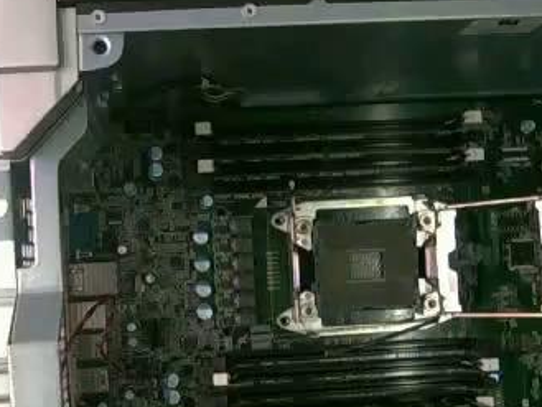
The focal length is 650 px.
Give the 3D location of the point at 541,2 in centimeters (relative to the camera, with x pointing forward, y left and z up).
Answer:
(24.0, -9.0, 6.7)

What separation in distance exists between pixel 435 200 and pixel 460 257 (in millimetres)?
35

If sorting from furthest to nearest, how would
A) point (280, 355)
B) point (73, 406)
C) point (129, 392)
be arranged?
1. point (280, 355)
2. point (129, 392)
3. point (73, 406)

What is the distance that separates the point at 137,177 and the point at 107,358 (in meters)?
0.101

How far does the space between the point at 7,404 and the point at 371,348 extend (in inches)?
8.30

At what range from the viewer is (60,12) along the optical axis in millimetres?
213

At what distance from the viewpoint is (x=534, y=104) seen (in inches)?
15.70

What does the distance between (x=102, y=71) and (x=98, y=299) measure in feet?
0.463

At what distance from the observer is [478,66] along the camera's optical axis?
320 millimetres

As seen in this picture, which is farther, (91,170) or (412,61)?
(91,170)

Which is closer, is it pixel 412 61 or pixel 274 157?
pixel 412 61

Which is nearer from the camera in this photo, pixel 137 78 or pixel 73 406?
pixel 137 78

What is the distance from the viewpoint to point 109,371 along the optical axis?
340 mm

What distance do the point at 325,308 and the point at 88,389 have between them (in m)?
0.137

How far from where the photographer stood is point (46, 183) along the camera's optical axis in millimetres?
219

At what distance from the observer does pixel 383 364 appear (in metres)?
0.367

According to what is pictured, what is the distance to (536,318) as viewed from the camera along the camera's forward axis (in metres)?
0.386

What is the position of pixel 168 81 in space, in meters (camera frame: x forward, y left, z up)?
(0.303, 0.048, 0.056)

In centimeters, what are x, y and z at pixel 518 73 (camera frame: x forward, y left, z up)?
(34.0, -11.9, 6.2)

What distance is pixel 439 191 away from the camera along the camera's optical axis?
38.1 centimetres

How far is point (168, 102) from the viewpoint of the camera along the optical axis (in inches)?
13.51

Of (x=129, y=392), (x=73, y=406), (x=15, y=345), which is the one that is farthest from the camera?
(x=129, y=392)

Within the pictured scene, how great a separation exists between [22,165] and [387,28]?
0.449 feet
